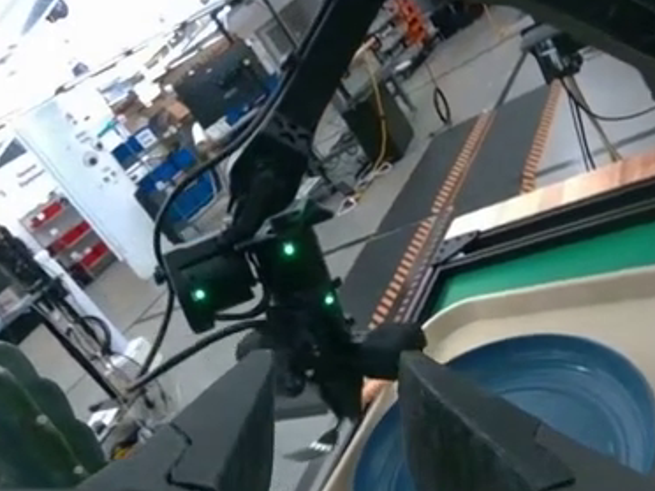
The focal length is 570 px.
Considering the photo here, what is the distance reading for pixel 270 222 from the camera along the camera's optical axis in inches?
18.87

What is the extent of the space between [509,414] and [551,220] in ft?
2.650

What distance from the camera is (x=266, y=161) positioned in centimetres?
46.6

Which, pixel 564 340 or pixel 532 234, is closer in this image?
pixel 564 340

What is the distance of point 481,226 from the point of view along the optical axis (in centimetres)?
96.0

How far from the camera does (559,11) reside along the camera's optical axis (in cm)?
49.7

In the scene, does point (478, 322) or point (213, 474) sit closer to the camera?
point (213, 474)

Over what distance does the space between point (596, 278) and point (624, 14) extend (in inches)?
9.95

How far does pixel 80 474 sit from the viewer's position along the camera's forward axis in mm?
295

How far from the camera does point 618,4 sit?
19.99 inches

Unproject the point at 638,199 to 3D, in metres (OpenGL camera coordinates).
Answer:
(0.391, 0.057, -0.752)

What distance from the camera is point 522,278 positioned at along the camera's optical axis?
0.753m

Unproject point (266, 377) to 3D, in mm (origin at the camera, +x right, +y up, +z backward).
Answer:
(-10, -21, -91)

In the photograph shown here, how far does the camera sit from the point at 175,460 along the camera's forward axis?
62 mm

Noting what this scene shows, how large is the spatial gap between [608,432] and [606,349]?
0.071 m

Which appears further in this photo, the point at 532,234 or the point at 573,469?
the point at 532,234

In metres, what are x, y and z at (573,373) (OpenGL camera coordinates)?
(0.221, -0.117, -0.527)

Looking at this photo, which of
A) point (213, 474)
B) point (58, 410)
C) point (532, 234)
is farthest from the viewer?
point (532, 234)

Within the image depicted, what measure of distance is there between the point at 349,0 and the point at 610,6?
0.749ft

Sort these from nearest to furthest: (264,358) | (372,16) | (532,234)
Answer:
1. (264,358)
2. (372,16)
3. (532,234)

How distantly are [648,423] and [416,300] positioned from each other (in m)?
0.438

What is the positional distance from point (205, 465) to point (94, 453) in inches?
11.57

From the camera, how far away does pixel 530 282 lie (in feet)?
2.419
